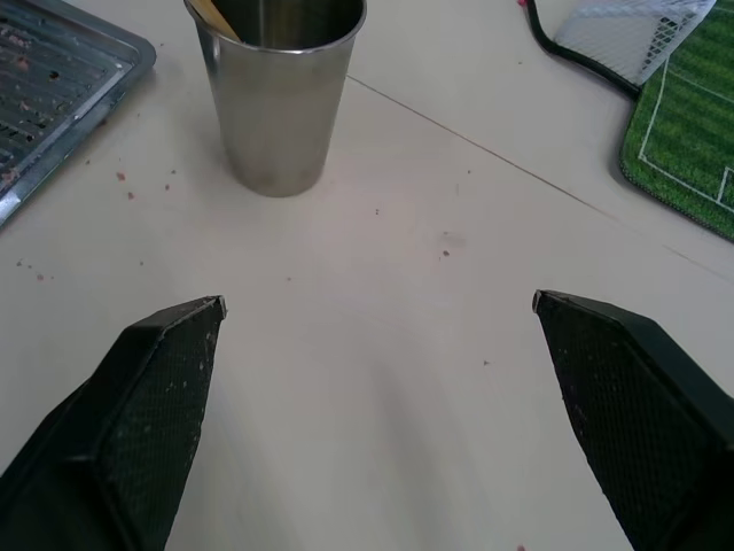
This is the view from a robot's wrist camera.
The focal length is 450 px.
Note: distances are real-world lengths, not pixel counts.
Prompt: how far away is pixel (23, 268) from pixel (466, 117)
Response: 10.0 inches

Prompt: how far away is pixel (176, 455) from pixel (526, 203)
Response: 9.4 inches

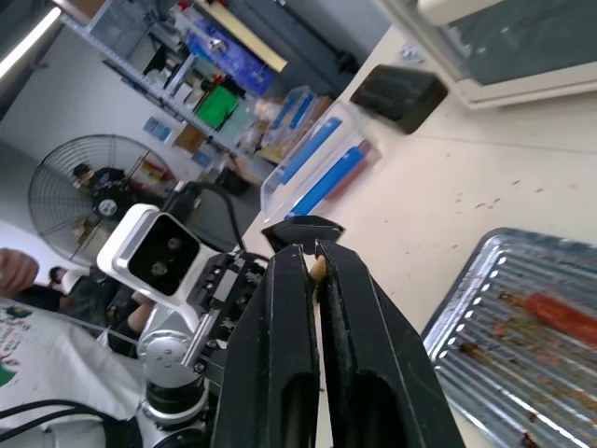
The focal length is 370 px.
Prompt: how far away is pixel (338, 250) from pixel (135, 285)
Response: 6.6 inches

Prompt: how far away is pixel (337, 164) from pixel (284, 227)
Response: 12.4 inches

